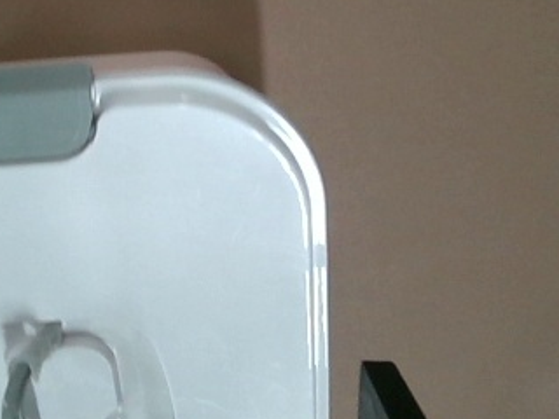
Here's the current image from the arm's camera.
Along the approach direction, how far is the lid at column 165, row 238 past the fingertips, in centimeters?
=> 10.7 cm
